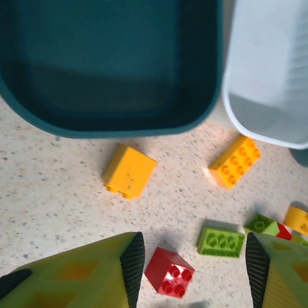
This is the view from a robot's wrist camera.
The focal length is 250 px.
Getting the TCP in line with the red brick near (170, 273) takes 24 mm to the left and 142 mm down.
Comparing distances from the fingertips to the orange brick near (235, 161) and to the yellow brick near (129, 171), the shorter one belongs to the yellow brick.
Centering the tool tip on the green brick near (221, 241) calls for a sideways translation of 33 mm to the right.
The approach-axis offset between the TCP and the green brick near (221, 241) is 162 mm.
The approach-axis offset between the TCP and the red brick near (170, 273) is 96 mm.
